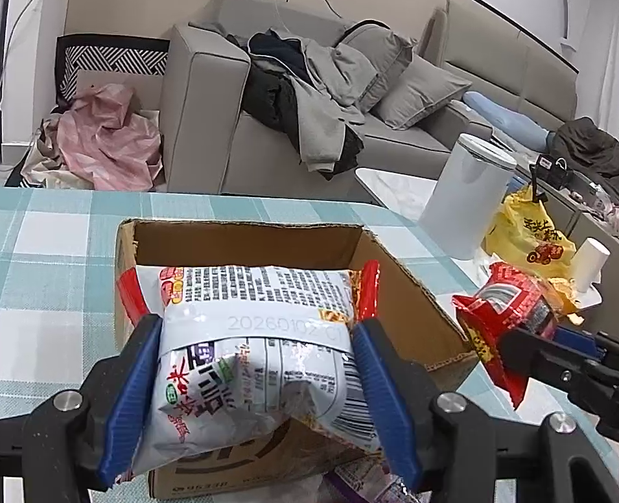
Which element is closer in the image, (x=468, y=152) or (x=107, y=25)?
(x=468, y=152)

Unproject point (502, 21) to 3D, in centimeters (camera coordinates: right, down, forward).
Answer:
(134.8, -147.9, 211.5)

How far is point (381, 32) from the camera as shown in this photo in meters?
1.483

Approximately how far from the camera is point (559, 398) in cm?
38.4

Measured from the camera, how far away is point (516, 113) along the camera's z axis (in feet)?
6.749

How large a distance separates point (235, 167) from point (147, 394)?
129.7 cm

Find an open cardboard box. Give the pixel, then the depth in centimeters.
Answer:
[245,244], 28.9 centimeters

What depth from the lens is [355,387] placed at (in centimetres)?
10.4

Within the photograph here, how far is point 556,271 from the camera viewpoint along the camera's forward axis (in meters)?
0.810

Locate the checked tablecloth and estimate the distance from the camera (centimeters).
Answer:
(12, 299), 26.2 centimeters

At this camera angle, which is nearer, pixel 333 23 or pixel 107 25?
pixel 107 25

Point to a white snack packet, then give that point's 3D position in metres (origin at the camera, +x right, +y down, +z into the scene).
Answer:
[252, 293], at (-0.016, 0.012, 0.114)

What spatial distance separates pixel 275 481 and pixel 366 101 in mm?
1557

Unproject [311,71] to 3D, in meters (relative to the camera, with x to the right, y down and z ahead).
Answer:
(0.020, -0.670, 1.390)

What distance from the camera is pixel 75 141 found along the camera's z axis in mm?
1243

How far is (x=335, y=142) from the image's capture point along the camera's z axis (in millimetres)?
1298

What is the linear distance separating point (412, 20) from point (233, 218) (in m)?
1.985

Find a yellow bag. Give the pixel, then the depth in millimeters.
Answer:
[527, 234], 820 millimeters

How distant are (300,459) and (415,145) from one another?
1502 millimetres

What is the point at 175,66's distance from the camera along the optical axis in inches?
49.62
